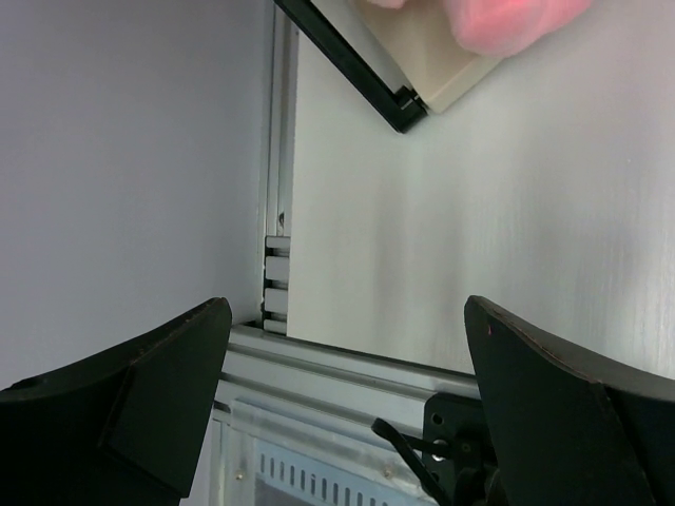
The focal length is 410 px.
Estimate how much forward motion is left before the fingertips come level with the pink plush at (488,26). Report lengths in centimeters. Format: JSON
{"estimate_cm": 13.0}

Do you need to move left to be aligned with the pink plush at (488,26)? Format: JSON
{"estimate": false}

